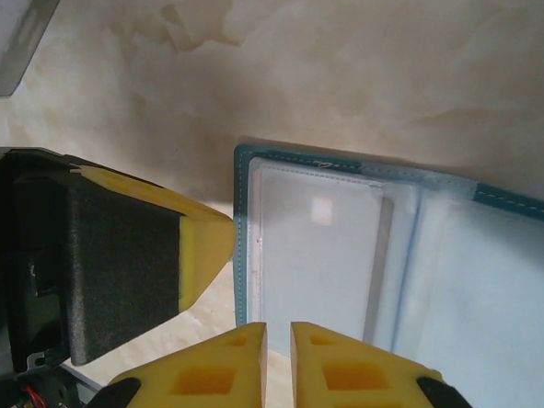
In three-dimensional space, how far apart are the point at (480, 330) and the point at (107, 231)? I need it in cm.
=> 14.0
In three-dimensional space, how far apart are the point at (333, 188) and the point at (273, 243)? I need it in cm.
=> 4.1
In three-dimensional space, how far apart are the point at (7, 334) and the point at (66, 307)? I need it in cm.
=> 1.7
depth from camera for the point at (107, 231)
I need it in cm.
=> 10.7
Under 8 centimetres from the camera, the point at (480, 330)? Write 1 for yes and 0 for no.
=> 0
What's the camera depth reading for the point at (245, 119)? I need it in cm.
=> 16.2
